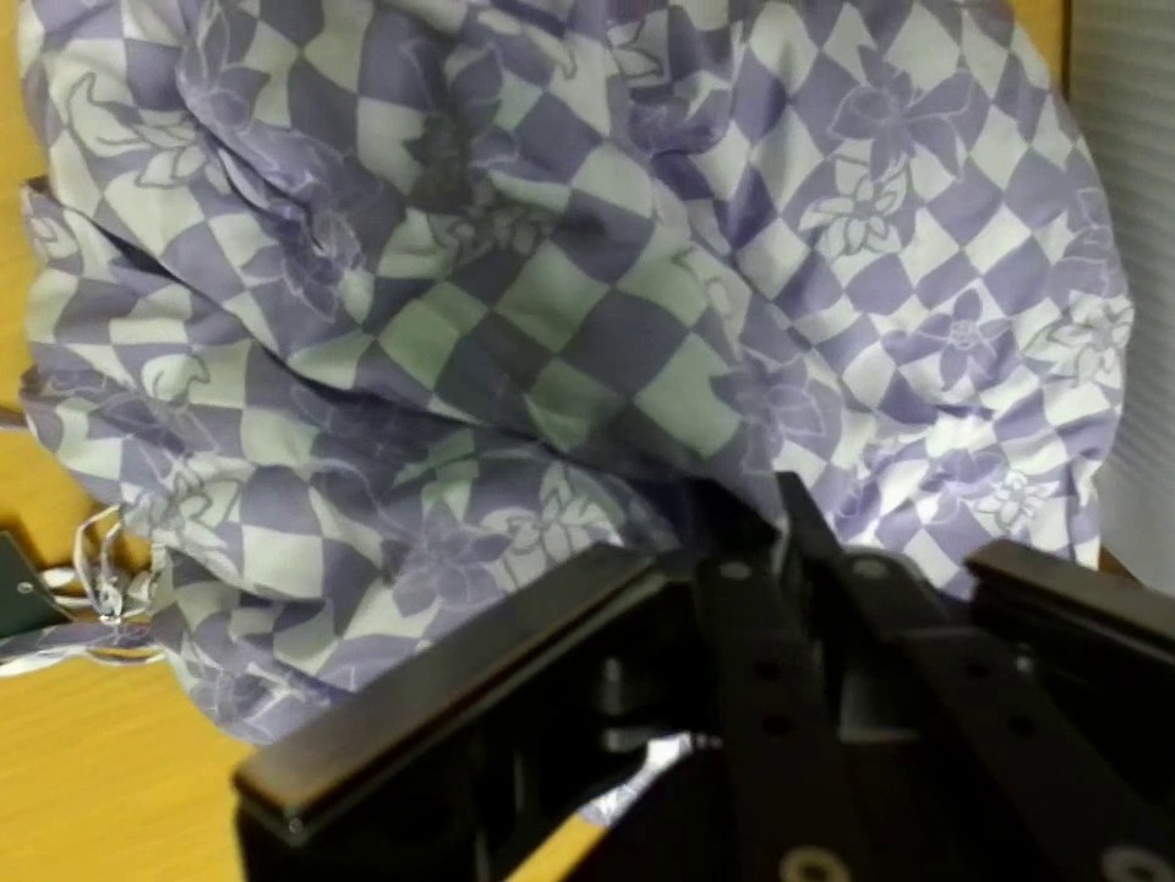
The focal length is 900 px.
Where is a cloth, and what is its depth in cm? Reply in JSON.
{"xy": [557, 306], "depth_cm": 16.3}
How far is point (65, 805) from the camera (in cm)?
29.5
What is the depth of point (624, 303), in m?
0.16
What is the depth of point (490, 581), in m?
0.17
